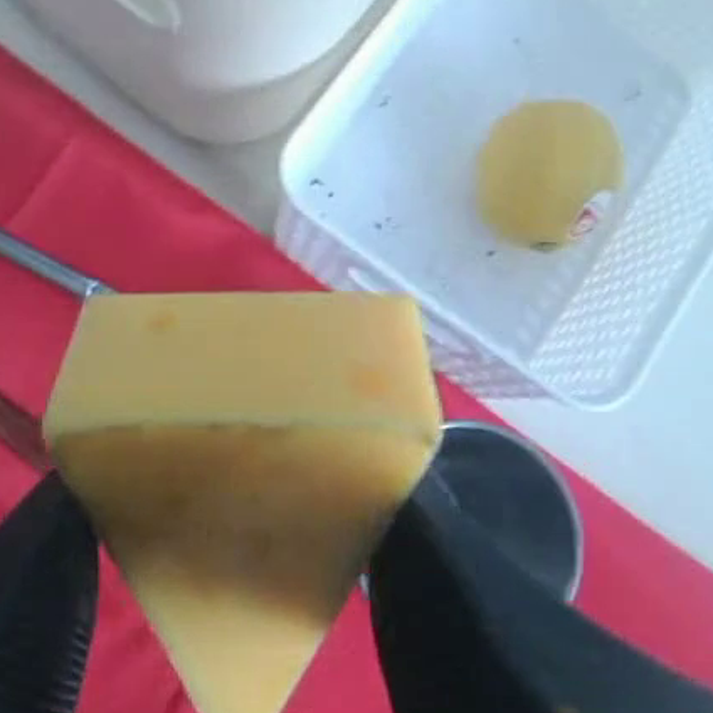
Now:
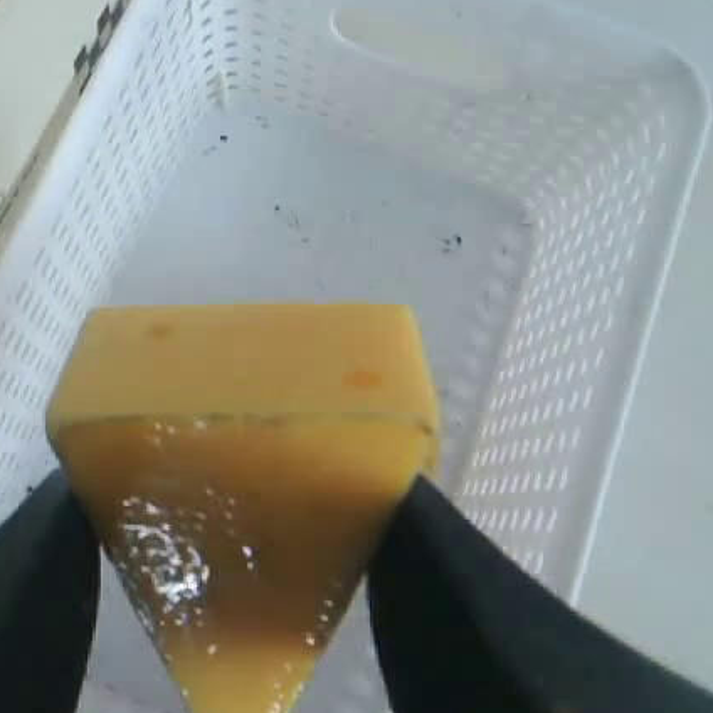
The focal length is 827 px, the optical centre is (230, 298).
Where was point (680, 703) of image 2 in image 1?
on the gripper
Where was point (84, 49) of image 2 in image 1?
out of view
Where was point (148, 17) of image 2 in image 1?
out of view
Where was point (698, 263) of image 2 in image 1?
out of view
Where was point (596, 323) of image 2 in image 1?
out of view
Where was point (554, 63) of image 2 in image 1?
out of view
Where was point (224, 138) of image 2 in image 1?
out of view
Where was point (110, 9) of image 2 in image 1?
out of view
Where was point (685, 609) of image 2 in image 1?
out of view
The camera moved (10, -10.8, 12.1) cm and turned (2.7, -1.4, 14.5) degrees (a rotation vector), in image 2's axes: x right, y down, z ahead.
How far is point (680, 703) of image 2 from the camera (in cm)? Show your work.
In image 1: it moves with the camera, so can't triangulate
Depth ≈ 6.6 cm
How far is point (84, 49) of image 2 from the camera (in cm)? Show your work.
In image 1: out of view, so can't triangulate
Depth ≈ 20.8 cm
